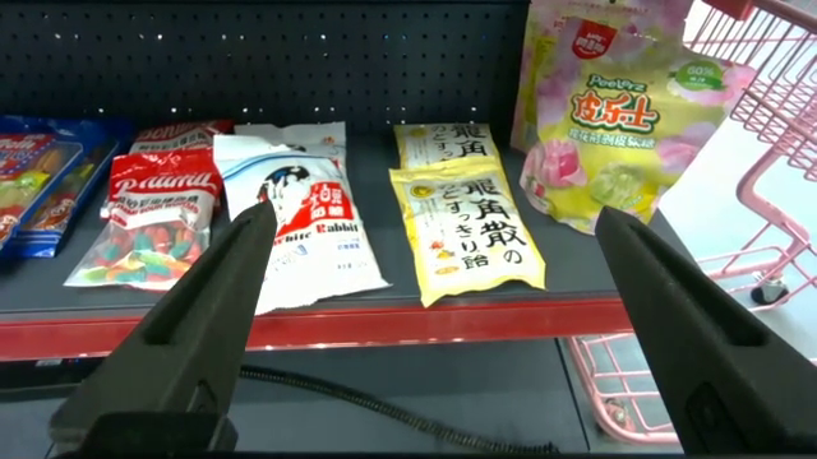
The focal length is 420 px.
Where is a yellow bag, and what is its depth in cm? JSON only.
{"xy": [472, 242], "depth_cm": 39.1}
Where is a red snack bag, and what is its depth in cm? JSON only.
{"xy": [151, 241], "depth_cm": 38.1}
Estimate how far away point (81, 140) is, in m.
0.47
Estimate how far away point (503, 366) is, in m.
0.70
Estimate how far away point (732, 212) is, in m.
0.87
